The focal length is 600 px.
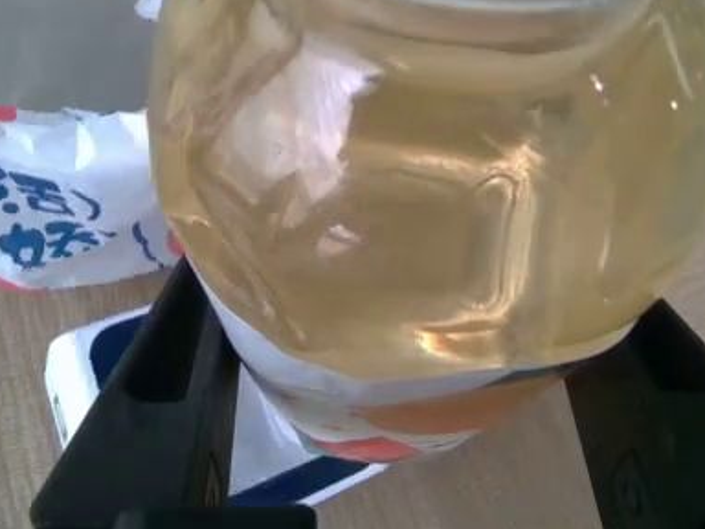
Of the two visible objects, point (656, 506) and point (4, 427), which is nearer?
point (656, 506)

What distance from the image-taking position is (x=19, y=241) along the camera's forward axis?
0.21 meters

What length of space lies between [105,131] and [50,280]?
94 mm

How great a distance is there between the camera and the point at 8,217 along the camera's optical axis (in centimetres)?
19.9

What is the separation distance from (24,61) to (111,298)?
0.456ft

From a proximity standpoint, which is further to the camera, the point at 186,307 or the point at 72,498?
the point at 186,307

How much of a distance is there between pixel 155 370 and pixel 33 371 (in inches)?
7.99

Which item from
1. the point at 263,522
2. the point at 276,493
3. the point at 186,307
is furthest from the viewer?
the point at 276,493

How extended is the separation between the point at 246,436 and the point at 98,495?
151 mm

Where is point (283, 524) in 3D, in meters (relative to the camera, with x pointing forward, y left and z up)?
(0.063, 0.007, -0.027)

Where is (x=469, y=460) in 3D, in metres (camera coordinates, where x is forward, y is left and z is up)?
(0.310, -0.060, -0.100)

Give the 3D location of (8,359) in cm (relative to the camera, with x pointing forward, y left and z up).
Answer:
(25.2, 14.6, -4.0)

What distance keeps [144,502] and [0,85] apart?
30.0cm

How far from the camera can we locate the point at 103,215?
206mm

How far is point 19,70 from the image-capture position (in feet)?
0.99

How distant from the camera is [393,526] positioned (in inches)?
11.11

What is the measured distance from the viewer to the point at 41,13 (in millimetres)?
319

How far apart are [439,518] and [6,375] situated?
0.21m

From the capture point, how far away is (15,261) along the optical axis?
0.713ft

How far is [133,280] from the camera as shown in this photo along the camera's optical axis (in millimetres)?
283

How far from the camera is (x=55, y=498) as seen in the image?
67mm

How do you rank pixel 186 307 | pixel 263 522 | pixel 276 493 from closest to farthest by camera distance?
pixel 263 522 < pixel 186 307 < pixel 276 493

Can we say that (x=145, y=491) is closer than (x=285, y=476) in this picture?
Yes
